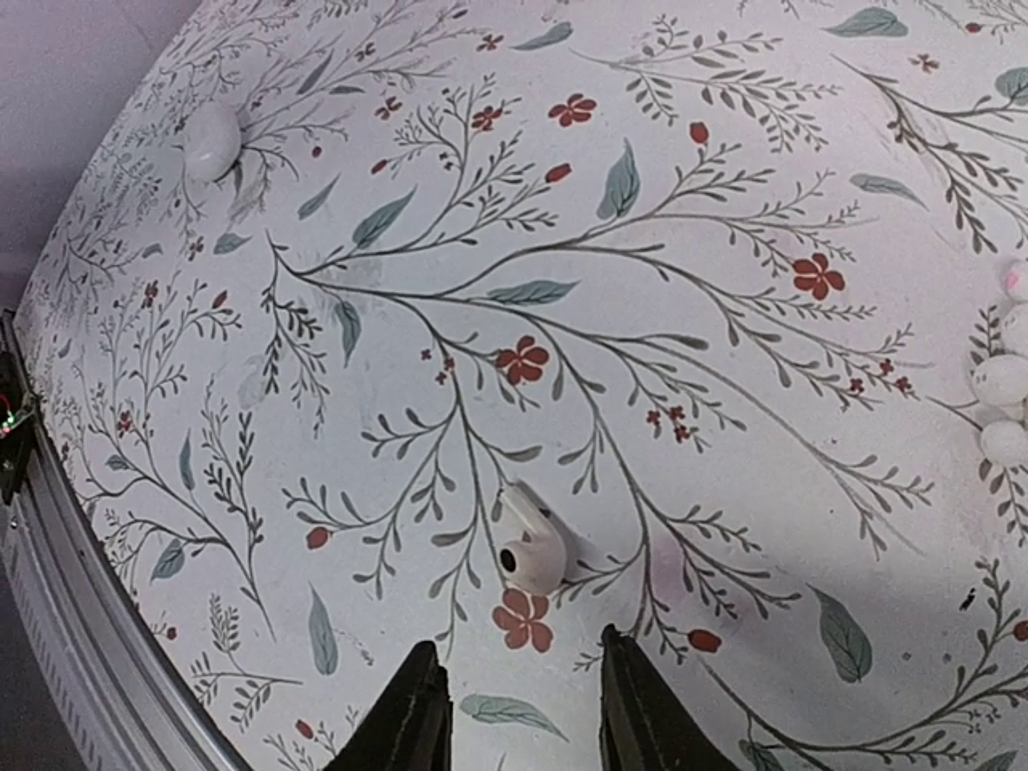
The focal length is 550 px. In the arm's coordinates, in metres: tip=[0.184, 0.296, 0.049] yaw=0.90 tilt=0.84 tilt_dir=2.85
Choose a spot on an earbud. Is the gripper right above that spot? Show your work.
Earbud: pixel (534, 561)
Going straight down, the gripper lands at: (587, 632)
Gap right in the picture: about -0.009 m
Gap up in the picture: about 0.019 m
Picture right, in the arm's axes = (cos(yaw), sin(yaw)) = (cos(0.90), sin(0.90)) = (0.622, 0.783)
Picture up, in the arm's axes = (-sin(yaw), cos(yaw)) = (-0.783, 0.622)
Move = gap right * picture right + gap up * picture up = -0.009 * (0.622, 0.783) + 0.019 * (-0.783, 0.622) = (-0.020, 0.005) m
New position = tip + move = (0.184, 0.296) + (-0.020, 0.005) = (0.164, 0.301) m
Distance to move = sqrt((-0.020)^2 + 0.005^2) = 0.021 m
Lined up (within 0.02 m)? 0.021 >= 0.02, so no
